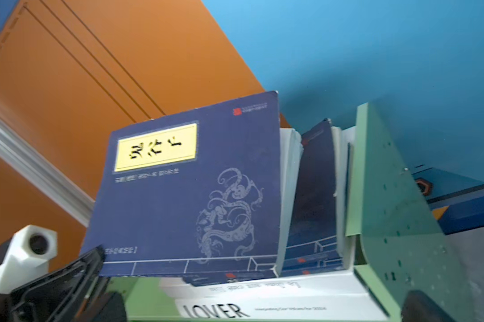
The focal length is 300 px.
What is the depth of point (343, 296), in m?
0.244
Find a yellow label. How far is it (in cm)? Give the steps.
Location: (169, 145)
Edges: (152, 132), (158, 165)
Size in the image = √((158 − 152)² + (165 − 132)²) = 34 px
Physical size ≈ 3.3 cm
Distance from the camera = focal length × physical size ÷ size in the image = 300 × 3.3 ÷ 34 = 29.1 cm
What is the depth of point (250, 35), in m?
0.455
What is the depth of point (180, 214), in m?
0.249
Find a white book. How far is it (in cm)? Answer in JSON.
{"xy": [353, 307], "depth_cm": 24.9}
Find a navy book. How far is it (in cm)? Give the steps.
Location: (187, 208)
Edges: (179, 113), (185, 276)
Size in the image = √((185 − 179)² + (276 − 113)²) = 163 px
Physical size ≈ 13.8 cm
Distance from the camera = focal length × physical size ÷ size in the image = 300 × 13.8 ÷ 163 = 25.4 cm
